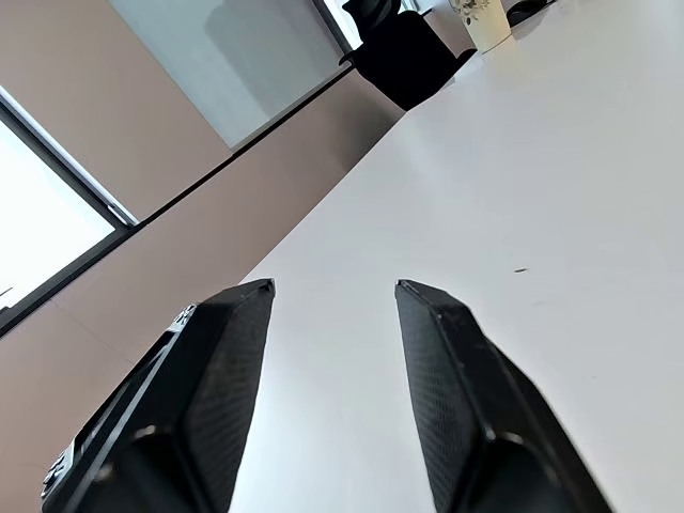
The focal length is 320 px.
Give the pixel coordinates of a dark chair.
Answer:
(402, 55)

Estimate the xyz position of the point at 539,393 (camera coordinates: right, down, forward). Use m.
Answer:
(0.036, 0.022, 0.060)

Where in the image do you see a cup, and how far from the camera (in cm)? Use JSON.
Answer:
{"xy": [482, 20], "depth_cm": 71.1}

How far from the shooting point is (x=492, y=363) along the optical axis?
0.060 metres

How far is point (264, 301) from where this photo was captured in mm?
91

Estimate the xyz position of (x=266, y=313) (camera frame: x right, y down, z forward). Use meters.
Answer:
(-0.022, 0.011, 0.092)

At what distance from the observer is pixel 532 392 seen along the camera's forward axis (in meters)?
0.059

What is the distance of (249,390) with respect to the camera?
0.076 meters

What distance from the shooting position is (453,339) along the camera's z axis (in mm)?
63

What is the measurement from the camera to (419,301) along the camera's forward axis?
0.078m

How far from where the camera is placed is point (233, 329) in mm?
67

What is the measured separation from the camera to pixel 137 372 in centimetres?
6.0
